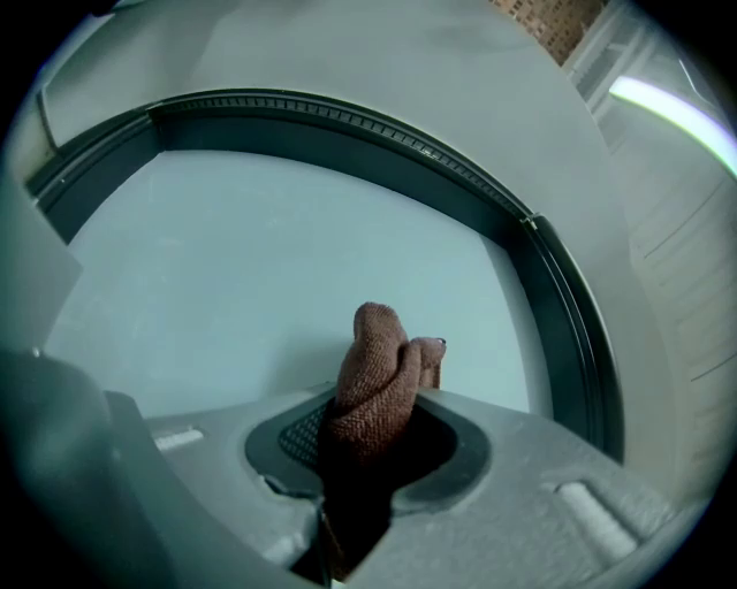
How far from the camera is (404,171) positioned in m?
0.230

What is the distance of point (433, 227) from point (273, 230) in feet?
0.711

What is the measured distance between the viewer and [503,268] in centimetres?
28.5

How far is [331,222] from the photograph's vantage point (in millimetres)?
174

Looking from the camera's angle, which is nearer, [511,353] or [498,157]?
[511,353]

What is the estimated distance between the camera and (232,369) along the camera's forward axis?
8.8 cm

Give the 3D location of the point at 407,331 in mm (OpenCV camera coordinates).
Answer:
(32, 34, 146)

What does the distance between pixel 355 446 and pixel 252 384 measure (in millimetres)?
72

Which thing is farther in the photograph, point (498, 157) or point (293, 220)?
point (498, 157)

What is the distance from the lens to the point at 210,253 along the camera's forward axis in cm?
11.3

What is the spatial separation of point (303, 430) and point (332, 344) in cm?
6.3

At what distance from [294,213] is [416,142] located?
0.189 m

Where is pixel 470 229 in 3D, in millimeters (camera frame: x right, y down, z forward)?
(196, -124, 301)

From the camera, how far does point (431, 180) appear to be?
0.777 ft

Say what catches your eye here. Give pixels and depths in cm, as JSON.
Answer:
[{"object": "brown cloth", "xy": [377, 374], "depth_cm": 7.8}]

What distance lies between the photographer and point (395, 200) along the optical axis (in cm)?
24.3

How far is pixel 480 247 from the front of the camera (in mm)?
282

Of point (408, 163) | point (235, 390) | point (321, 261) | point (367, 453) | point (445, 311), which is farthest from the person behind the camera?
point (408, 163)
